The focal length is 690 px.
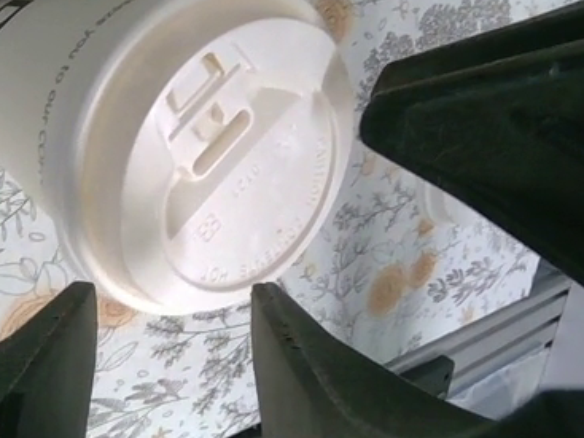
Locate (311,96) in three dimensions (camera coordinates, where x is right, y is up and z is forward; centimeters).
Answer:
(0.4, 3.1, 17.8)

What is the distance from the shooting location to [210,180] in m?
0.165

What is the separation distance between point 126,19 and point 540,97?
0.092 metres

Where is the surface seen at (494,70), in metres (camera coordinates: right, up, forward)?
(0.044, 0.033, 0.158)

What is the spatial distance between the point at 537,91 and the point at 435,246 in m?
0.362

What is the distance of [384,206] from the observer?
446mm

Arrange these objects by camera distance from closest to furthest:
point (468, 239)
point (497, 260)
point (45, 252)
1. point (45, 252)
2. point (468, 239)
3. point (497, 260)

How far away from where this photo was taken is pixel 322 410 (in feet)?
0.262

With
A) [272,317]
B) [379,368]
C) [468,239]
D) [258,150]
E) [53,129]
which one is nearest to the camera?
[379,368]

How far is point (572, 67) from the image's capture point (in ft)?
0.494

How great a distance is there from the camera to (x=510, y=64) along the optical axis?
0.513 ft

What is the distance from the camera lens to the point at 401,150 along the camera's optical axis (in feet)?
0.561

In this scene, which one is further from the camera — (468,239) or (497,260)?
(497,260)

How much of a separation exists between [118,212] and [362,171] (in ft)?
0.926

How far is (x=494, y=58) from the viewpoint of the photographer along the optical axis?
0.181 metres

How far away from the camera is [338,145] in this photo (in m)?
0.193

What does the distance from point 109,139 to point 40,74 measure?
0.037 metres

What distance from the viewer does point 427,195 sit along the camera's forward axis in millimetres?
465

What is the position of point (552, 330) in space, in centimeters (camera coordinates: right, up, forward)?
(26.1, -11.3, 74.5)

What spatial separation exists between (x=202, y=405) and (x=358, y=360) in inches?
11.90

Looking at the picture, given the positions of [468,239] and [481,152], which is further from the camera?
[468,239]

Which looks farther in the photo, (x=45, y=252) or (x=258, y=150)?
(x=45, y=252)

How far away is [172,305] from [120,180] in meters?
0.043
